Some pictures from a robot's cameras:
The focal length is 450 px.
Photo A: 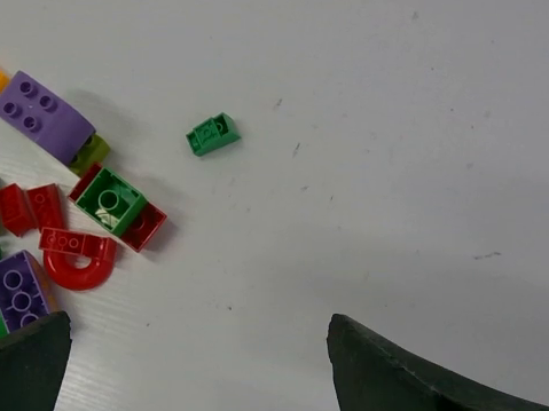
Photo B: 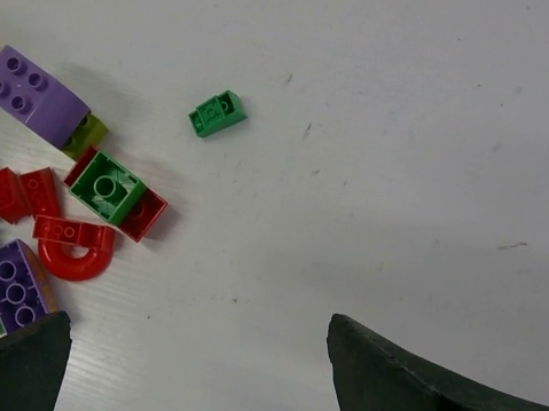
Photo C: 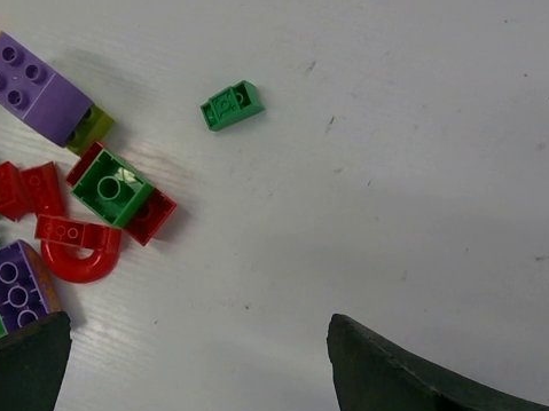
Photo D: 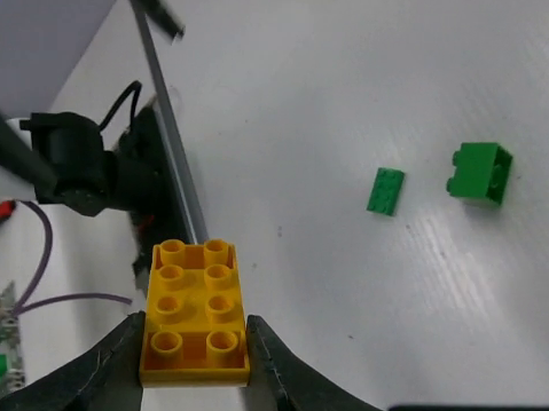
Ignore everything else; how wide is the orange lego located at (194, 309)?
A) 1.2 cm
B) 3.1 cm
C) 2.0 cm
B

